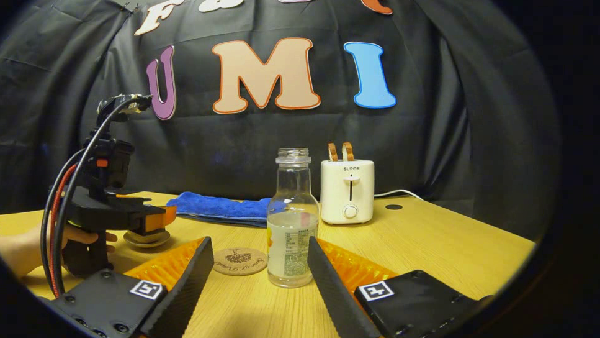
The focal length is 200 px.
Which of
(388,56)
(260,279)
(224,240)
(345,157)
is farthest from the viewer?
(388,56)

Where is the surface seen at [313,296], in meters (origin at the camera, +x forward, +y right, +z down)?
(0.199, 0.025, 0.181)

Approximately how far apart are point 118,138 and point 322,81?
2.746 ft

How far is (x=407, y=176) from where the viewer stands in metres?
0.672

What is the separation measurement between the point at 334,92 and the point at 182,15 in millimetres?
821

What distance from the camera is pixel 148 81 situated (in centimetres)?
56.8

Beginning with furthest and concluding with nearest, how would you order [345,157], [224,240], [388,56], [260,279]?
[388,56] → [345,157] → [224,240] → [260,279]

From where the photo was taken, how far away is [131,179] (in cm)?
59.3

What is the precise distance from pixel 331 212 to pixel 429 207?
37.5cm

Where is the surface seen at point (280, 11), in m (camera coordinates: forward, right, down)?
(0.542, -0.040, -0.703)

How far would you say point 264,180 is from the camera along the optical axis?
0.646 m

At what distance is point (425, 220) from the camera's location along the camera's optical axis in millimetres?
436

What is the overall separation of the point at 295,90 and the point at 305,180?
47.2cm

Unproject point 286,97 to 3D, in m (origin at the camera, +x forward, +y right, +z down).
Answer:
(0.587, -0.036, -0.255)

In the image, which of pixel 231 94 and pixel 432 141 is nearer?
pixel 231 94

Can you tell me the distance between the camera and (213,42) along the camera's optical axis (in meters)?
0.547

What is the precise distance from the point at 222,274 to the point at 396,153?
66.1 cm

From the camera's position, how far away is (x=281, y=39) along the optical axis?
0.559 meters

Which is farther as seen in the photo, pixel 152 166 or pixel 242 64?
pixel 152 166

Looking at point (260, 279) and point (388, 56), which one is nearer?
point (260, 279)

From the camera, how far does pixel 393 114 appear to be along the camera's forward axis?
62.8 centimetres

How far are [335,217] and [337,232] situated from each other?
40 mm

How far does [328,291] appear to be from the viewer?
0.096 m
